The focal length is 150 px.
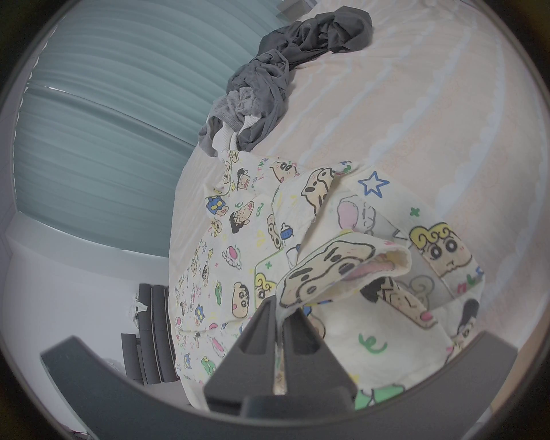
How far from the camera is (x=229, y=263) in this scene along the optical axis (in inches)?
9.33

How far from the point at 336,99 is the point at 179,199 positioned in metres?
0.930

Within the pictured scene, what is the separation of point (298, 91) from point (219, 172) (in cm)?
29.5

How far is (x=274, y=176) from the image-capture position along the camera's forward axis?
0.642 ft

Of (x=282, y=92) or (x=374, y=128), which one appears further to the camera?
(x=282, y=92)

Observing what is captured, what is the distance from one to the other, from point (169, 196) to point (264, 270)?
1739 millimetres

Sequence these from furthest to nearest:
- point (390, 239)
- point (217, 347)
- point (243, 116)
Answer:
1. point (243, 116)
2. point (217, 347)
3. point (390, 239)

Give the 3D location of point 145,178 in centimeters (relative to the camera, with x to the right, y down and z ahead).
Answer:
(-128.9, -42.1, 116.3)

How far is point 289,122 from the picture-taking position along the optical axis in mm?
237

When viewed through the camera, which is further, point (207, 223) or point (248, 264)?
point (207, 223)

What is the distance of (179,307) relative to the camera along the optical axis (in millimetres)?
384

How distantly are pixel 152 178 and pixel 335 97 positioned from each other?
169.5cm

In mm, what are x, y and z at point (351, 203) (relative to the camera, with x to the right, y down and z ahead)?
(69, -15, 126)

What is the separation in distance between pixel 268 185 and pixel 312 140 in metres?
0.088

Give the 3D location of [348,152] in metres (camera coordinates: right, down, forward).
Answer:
(0.081, -0.074, 0.144)

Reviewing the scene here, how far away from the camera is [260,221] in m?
0.209

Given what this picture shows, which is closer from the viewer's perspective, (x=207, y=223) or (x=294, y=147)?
(x=294, y=147)

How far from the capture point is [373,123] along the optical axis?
0.128 metres

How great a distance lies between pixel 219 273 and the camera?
0.244 metres

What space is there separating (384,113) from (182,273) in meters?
0.603

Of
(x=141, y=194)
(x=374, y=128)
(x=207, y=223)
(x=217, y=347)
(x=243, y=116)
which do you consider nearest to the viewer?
(x=374, y=128)

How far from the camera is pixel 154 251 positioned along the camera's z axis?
5.863 feet

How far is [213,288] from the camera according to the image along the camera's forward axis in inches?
10.17
